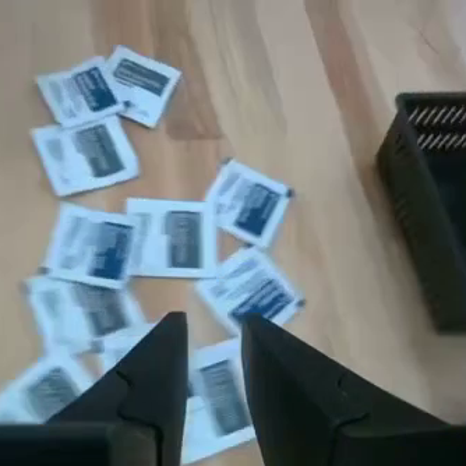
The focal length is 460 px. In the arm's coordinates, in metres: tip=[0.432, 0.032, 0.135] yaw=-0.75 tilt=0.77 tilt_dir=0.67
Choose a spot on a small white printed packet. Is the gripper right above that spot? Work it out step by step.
Small white printed packet: pixel (145, 77)
Spot straight below the gripper: (153, 392)
Offset right in the image: about -0.010 m
Offset up in the image: about 0.211 m
Image right, in the arm's axes = (cos(yaw), sin(yaw)) = (cos(-0.75), sin(-0.75)) = (0.732, -0.682)
Image up, in the arm's axes = (-sin(yaw), cos(yaw)) = (0.682, 0.732)
Move = offset right * image right + offset up * image up = -0.010 * (0.732, -0.682) + 0.211 * (0.682, 0.732) = (0.137, 0.161) m
Target = tip + move = (0.432, 0.032) + (0.137, 0.161) = (0.569, 0.193) m
Length of the move = sqrt(0.137^2 + 0.161^2) = 0.211 m
Lined up (within 0.02 m)? 0.211 >= 0.02, so no
